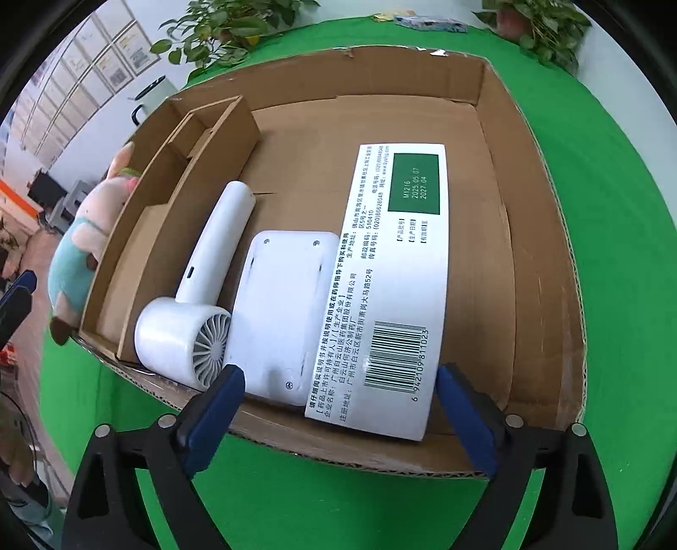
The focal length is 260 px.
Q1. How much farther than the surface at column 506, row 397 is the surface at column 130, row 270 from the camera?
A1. 3.1 cm

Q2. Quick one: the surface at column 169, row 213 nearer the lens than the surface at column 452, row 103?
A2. yes

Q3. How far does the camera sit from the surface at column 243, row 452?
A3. 15.3 cm

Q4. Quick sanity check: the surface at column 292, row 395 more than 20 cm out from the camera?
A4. no

